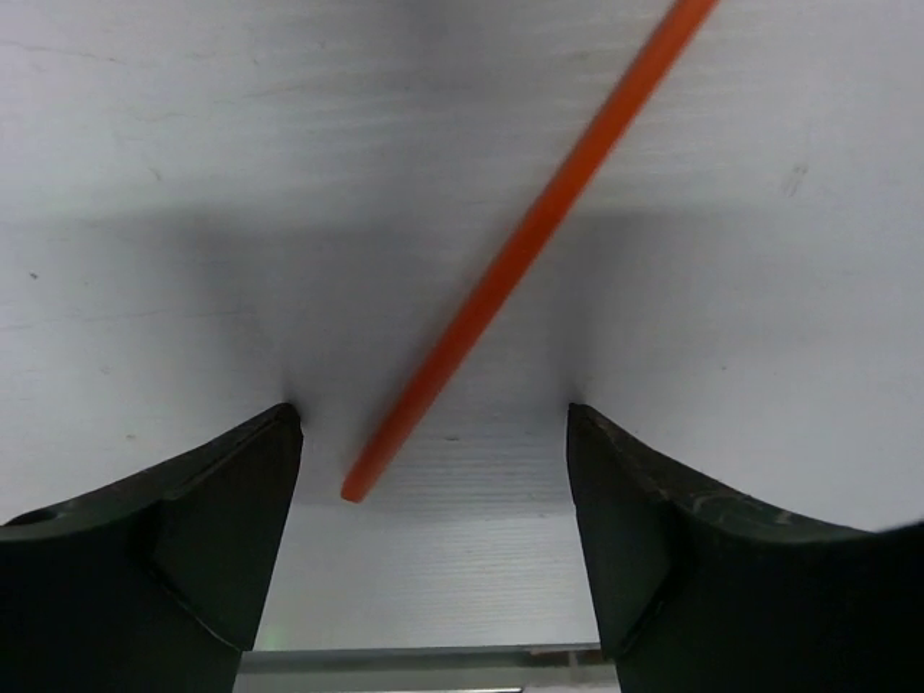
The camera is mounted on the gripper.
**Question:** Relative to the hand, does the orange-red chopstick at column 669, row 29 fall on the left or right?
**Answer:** right

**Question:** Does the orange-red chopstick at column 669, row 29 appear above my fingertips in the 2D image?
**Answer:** yes

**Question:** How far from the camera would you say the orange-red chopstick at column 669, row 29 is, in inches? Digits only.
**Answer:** 3.6

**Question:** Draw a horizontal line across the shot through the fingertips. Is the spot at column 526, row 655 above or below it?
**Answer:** below

